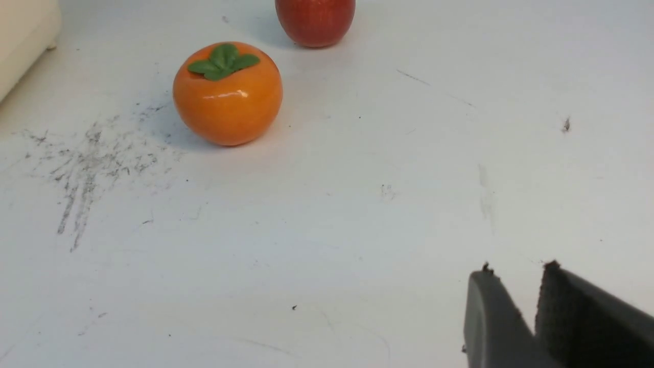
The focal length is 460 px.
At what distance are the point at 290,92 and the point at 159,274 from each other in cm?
21.4

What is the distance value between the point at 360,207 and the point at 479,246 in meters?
0.080

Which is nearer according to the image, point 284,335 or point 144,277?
point 284,335

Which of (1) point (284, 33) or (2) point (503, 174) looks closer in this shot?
(2) point (503, 174)

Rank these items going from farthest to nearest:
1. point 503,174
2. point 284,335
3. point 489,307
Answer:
point 503,174, point 284,335, point 489,307

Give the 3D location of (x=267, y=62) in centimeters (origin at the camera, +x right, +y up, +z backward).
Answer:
(-5.3, 10.0, -35.7)

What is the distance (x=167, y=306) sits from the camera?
0.266 metres

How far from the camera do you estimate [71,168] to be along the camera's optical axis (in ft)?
1.212

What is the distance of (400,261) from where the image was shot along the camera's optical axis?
10.90 inches

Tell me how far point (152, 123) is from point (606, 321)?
0.394 meters

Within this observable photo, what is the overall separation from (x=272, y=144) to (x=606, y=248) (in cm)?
24.4

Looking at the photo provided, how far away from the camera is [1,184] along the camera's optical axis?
361mm

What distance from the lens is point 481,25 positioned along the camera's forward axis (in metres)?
0.498

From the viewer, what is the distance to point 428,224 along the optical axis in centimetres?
29.7

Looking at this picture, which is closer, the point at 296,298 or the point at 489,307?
the point at 489,307

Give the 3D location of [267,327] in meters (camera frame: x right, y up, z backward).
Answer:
(-0.037, -0.073, -0.251)

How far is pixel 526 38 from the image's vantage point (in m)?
0.470

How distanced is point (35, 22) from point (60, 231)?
10.92 inches

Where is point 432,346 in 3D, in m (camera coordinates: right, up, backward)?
(0.049, -0.078, -0.236)

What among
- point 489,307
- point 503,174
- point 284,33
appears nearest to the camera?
point 489,307

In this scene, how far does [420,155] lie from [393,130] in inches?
1.52

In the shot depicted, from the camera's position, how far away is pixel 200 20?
569 mm

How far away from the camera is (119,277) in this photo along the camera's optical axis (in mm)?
285
